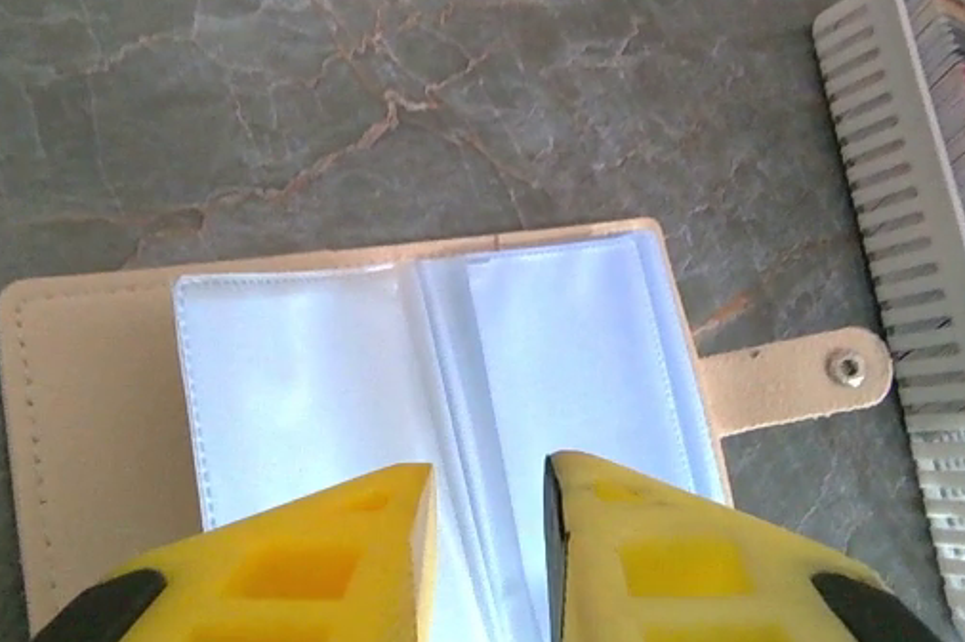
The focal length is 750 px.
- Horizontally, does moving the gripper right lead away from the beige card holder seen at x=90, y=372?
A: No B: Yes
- B
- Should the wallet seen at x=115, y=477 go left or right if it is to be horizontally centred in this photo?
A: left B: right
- B
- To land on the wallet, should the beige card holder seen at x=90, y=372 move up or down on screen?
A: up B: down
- B
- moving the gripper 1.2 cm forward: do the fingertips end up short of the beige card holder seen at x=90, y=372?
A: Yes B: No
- A
